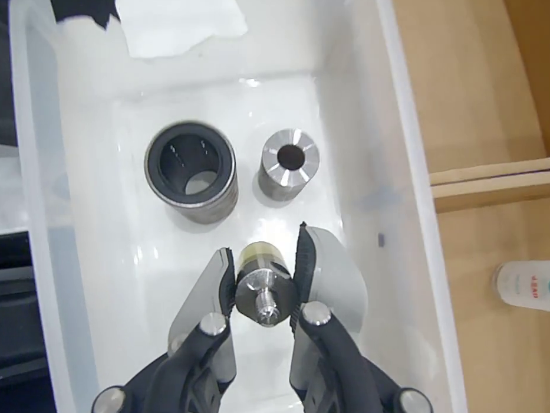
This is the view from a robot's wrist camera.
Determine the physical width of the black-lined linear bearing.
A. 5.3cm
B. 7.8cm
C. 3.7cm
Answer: A.
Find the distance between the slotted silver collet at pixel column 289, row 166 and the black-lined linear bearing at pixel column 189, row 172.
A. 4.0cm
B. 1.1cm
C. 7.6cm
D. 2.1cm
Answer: C.
